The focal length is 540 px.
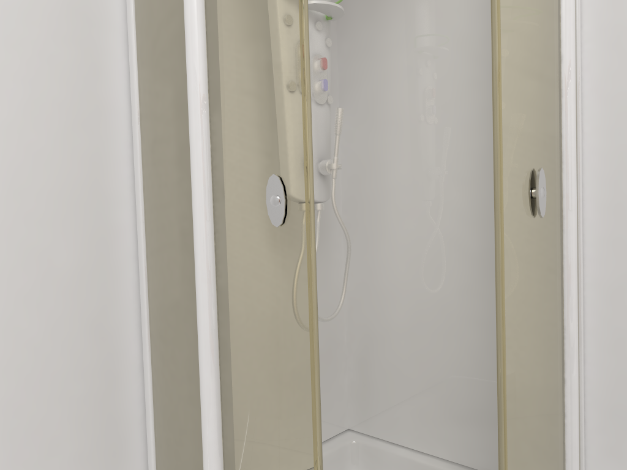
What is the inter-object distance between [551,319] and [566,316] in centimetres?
7

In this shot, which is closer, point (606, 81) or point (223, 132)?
point (223, 132)

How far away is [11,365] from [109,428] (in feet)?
1.03

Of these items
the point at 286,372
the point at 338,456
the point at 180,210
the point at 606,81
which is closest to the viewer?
the point at 286,372

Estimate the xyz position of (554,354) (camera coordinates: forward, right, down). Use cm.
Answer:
(128, 57, 28)

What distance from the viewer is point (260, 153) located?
1.13 m

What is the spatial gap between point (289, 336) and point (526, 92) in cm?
73

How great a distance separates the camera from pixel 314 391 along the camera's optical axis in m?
1.12

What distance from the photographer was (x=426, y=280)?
72.6 inches

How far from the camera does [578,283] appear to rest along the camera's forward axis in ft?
4.80

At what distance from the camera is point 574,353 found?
1.31 m

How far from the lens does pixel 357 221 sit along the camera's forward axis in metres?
2.03

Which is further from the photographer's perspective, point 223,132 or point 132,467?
point 132,467

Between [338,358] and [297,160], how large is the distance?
1.15 m

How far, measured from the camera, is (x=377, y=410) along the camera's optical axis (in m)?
2.01

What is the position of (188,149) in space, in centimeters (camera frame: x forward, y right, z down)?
(123, -28, -19)

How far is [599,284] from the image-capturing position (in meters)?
1.49

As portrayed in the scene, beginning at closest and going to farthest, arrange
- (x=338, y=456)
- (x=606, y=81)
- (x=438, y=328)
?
1. (x=606, y=81)
2. (x=438, y=328)
3. (x=338, y=456)

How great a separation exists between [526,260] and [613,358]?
538 millimetres

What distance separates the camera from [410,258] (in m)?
1.88

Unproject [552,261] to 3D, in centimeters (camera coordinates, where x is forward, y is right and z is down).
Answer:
(126, 56, 6)

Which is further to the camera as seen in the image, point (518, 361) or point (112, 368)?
point (112, 368)

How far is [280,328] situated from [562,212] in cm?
73
